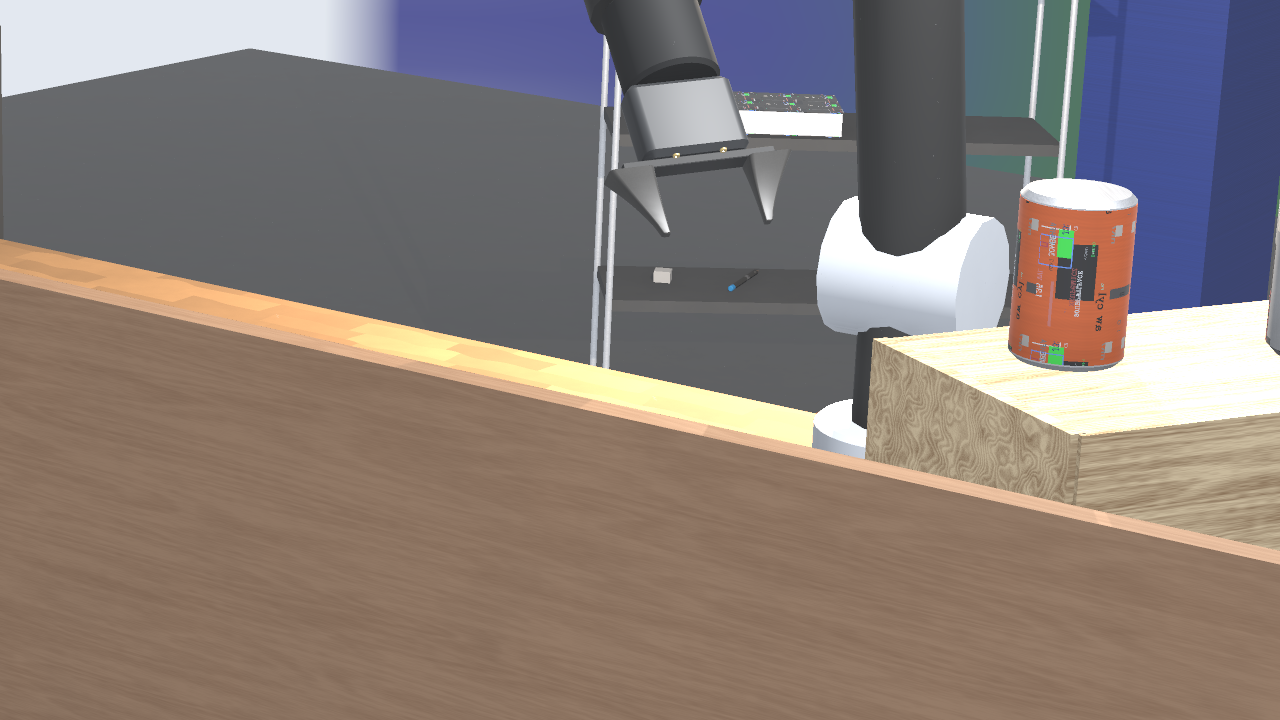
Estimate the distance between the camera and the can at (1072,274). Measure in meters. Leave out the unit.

1.89

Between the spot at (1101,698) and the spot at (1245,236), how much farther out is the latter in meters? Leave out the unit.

3.13

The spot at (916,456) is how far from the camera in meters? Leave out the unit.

1.93

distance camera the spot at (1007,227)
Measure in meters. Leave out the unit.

6.55

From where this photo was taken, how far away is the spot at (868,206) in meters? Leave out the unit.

2.30

